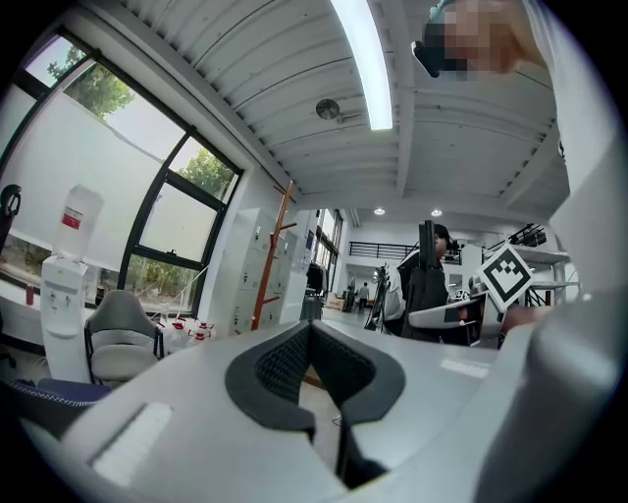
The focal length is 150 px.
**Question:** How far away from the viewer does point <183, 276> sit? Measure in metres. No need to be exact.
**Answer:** Roughly 1.4m.

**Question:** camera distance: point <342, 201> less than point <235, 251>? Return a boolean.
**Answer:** False

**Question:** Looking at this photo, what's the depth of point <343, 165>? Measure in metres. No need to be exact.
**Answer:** Roughly 2.1m.

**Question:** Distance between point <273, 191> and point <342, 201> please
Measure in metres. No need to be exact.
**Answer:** Roughly 1.3m.

